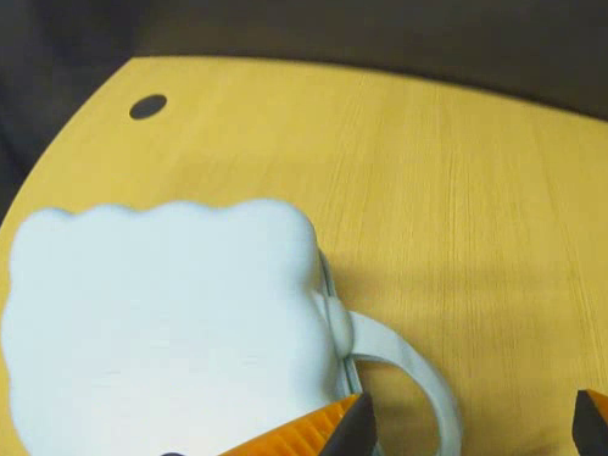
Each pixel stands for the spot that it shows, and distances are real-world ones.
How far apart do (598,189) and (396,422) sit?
432 millimetres

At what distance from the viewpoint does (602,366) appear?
0.916 feet

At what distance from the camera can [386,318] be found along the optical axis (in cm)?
33.8

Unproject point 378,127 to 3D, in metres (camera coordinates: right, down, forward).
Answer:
(0.089, -0.147, 0.484)

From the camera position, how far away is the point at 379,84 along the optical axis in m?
0.538

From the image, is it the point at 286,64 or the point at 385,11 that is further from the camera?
the point at 286,64

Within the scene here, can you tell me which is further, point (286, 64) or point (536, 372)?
point (286, 64)

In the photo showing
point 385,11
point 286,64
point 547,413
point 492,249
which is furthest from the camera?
point 286,64

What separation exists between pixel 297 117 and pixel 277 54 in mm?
168

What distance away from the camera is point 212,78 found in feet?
1.854

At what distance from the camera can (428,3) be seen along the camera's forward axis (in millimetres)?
419

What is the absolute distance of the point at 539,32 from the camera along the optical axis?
0.398 m

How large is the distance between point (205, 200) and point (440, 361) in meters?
0.303

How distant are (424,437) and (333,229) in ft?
0.776

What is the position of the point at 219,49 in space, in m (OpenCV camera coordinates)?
(-0.173, -0.321, 0.586)

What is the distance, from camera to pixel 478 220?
394 mm

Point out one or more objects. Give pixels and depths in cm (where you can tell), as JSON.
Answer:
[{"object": "pale blue suitcase", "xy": [165, 329]}, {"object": "table", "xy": [530, 220], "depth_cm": 39.0}]

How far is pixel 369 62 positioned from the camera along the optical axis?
54.2cm
